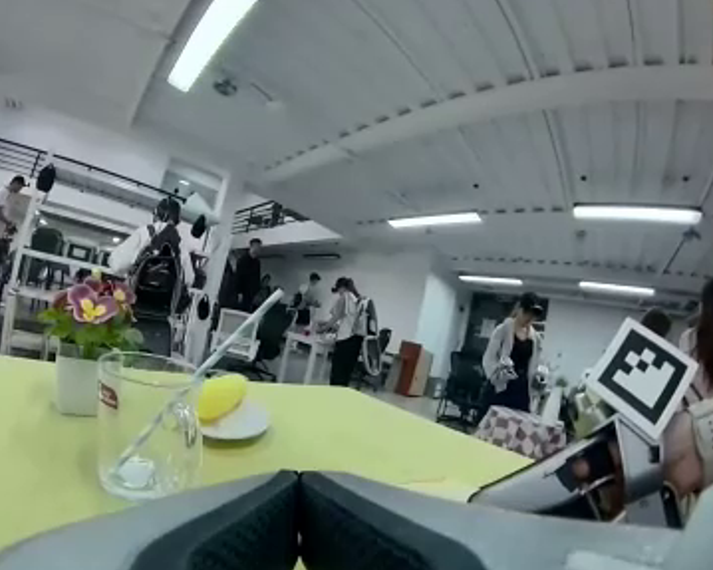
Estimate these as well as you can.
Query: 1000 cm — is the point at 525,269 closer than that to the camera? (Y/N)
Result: Y
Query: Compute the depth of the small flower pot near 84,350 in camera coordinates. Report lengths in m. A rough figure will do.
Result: ~0.23 m
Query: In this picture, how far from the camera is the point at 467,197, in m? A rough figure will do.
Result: ~3.78 m
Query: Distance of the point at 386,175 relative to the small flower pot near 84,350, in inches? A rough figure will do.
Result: ~149 in
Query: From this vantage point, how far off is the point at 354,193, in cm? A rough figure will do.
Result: ~429 cm
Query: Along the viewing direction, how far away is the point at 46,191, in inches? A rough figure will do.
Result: ~71 in
